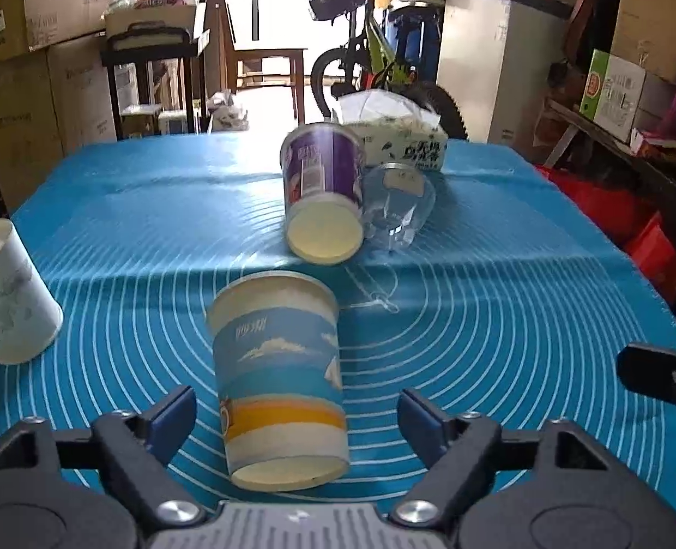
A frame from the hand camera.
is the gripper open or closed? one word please open
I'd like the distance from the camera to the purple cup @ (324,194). Approximately 28.3 cm.
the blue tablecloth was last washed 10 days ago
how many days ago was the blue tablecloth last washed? 10 days ago
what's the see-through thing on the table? it's a clear plastic cup.
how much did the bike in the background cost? can't tell from the photo
